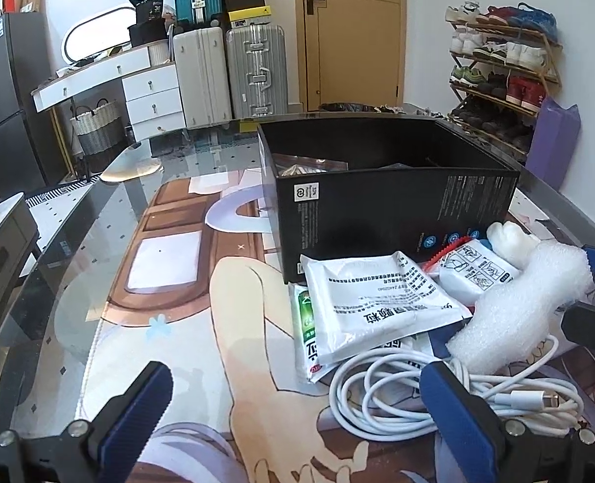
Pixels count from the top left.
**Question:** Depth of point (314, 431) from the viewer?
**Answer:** Relative to the camera, point (314, 431) sits at a depth of 115 mm.

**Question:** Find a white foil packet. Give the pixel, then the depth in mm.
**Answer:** (377, 304), 147 mm

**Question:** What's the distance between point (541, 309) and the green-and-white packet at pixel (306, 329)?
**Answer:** Point (541, 309) and the green-and-white packet at pixel (306, 329) are 125 mm apart.

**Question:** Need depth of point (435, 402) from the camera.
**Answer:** From where the picture was taken, point (435, 402) is about 89 mm away.

